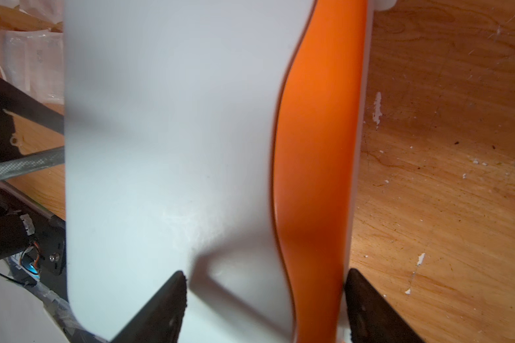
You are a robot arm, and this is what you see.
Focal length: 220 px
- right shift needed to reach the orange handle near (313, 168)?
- Yes
